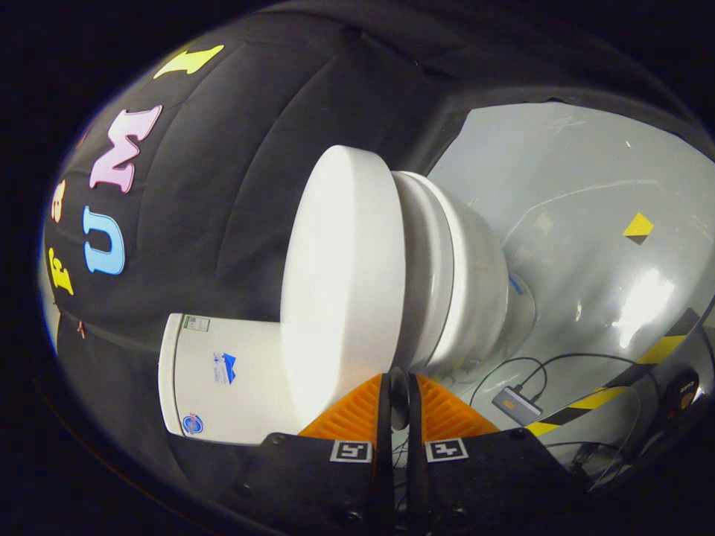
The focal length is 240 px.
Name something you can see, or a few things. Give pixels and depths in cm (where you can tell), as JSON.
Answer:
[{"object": "seat", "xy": [430, 276], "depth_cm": 15.1}, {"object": "yellow diamond marker", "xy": [638, 226]}, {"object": "tank", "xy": [229, 380], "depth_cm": 37.5}, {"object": "small grey box", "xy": [515, 406], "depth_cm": 31.6}, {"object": "bowl", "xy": [482, 289]}, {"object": "glossy grey floor", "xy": [587, 223], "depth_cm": 32.2}]

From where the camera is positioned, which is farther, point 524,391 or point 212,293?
point 212,293

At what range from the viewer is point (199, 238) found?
75.4cm

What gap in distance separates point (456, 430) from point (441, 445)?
0.017 m

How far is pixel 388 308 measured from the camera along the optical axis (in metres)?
0.128

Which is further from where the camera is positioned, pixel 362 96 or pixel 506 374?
pixel 362 96

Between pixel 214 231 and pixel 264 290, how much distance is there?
0.374m

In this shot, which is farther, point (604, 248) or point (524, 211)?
point (524, 211)

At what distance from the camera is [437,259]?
0.153m

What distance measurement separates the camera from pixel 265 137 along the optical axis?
0.622 metres

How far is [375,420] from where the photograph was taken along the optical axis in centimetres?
8.5

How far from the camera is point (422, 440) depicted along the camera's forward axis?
65 millimetres

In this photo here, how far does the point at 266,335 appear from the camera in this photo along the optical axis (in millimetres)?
506

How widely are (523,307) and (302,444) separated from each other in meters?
0.444

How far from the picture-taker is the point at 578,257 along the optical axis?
13.20 inches

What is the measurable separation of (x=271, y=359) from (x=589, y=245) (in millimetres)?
706

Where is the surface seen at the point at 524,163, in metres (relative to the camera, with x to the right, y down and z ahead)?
(0.430, -0.336, 0.484)

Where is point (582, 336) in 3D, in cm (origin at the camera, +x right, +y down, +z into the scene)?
(41.4, 14.6, 29.4)
